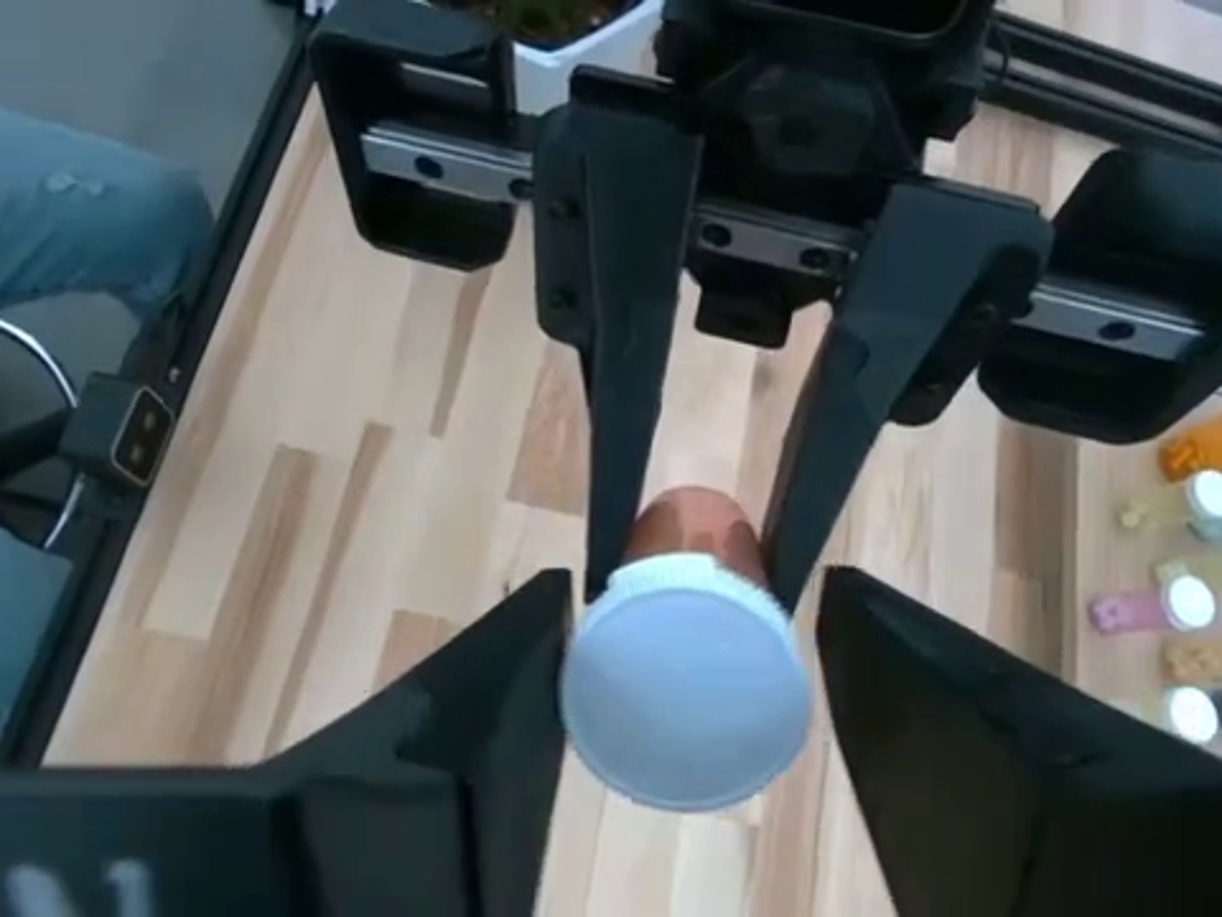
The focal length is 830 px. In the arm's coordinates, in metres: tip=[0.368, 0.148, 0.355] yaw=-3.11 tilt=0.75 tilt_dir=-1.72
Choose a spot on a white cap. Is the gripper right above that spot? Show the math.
White cap: pixel (683, 689)
Spot straight below the gripper: (703, 605)
Error right in the picture ≈ -0.006 m
Error up in the picture ≈ -0.013 m
Picture right, in the arm's axes = (cos(yaw), sin(yaw)) = (cos(-3.11), sin(-3.11)) = (-1.000, -0.032)
Picture up, in the arm's axes = (-sin(yaw), cos(yaw)) = (0.032, -1.000)
Move = error right · picture right + error up · picture up = -0.006 · (-1.000, -0.032) + (-0.013) · (0.032, -1.000) = (0.006, 0.013) m
Goal = tip + move = (0.368, 0.148) + (0.006, 0.013) = (0.374, 0.161) m
Distance to move = √(0.006² + 0.013²) = 0.014 m
Lined up (within 0.02 m)? 0.014 < 0.02, so yes
